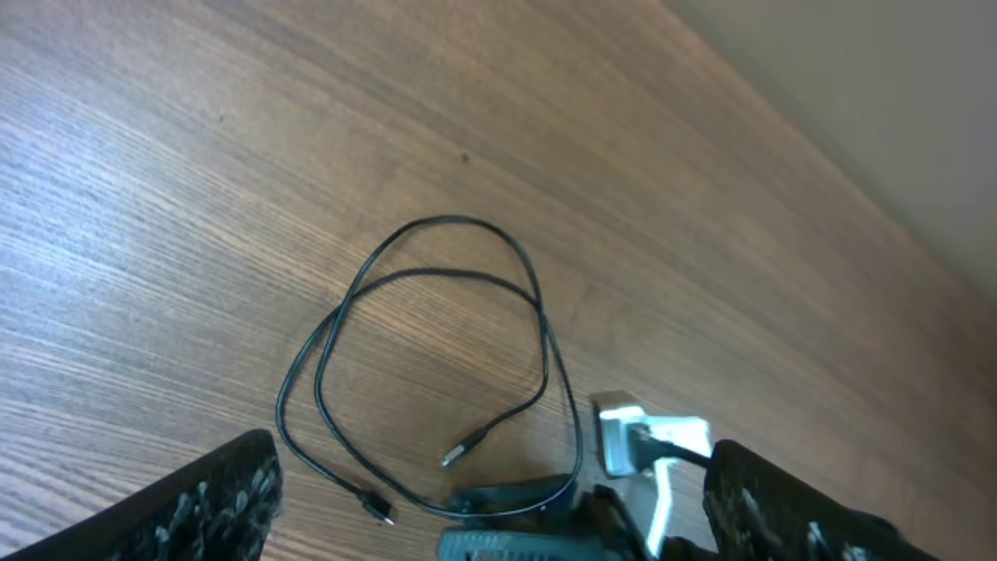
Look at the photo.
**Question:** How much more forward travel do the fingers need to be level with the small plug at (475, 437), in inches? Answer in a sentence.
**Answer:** The approach depth from the fingertips to the small plug at (475, 437) is about 6.8 inches.

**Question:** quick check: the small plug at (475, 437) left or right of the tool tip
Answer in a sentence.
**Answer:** The small plug at (475, 437) lies to the gripper's left.

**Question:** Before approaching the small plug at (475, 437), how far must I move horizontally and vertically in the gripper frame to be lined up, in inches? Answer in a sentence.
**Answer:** To line the gripper up with the small plug at (475, 437) in its own frame, it should move 0.6 inches to the left and 6.2 inches down.

